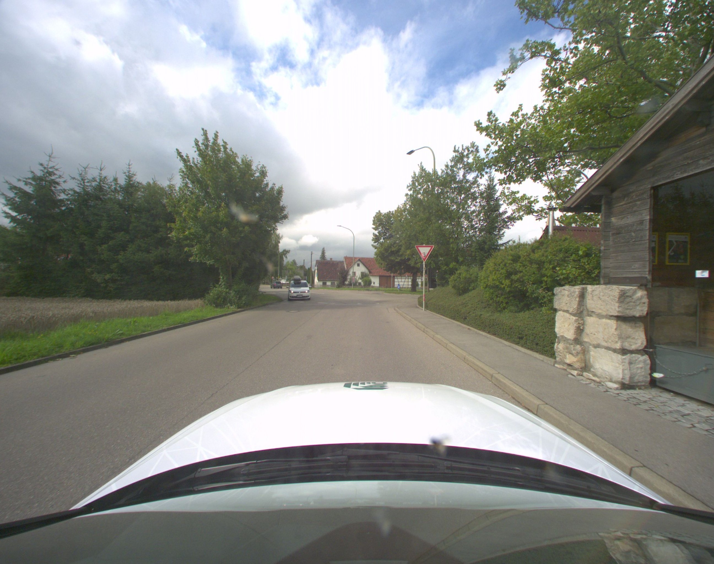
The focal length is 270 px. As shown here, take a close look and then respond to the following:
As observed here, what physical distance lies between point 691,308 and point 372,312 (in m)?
10.1

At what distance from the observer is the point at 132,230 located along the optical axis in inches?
698

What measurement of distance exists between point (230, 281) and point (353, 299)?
31.2 ft

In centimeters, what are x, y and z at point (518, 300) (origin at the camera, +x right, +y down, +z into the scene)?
(380, 47, 650)

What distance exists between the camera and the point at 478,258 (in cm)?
1142

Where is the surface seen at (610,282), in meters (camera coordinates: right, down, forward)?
(3.65, 0.02, 3.91)

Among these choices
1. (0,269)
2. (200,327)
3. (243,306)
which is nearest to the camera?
(200,327)

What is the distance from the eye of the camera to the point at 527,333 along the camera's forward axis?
509 cm

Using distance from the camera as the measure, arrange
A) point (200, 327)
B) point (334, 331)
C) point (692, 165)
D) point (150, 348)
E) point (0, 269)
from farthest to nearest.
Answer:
point (0, 269)
point (200, 327)
point (334, 331)
point (150, 348)
point (692, 165)

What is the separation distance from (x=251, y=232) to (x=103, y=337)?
968 cm

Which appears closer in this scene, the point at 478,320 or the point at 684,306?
the point at 684,306

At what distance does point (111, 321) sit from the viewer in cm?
805

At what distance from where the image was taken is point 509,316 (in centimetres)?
612

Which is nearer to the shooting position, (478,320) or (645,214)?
(645,214)

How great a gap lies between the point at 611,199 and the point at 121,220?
931 inches

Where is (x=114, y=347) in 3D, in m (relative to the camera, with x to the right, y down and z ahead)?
(-5.89, 1.57, 6.35)

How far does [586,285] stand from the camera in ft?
15.6

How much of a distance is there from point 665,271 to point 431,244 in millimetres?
8762

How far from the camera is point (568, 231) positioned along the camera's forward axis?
6851mm

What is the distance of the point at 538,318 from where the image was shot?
17.6 ft

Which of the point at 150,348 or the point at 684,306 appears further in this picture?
the point at 150,348

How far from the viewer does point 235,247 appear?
18140mm

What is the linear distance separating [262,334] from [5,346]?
4806 millimetres
